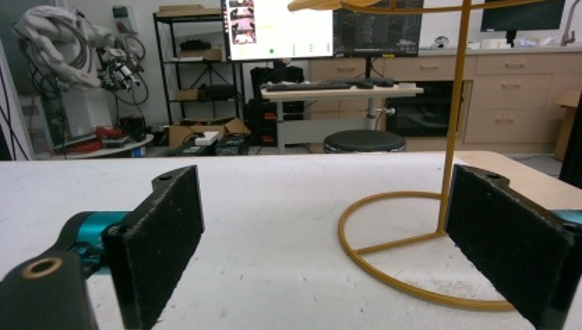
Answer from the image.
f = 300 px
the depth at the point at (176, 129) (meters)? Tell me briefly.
The depth is 2.47 m.

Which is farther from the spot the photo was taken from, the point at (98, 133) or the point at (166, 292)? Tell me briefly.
The point at (98, 133) is farther.

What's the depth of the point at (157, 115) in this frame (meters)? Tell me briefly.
I'd estimate 3.15 m.

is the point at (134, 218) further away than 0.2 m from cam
no

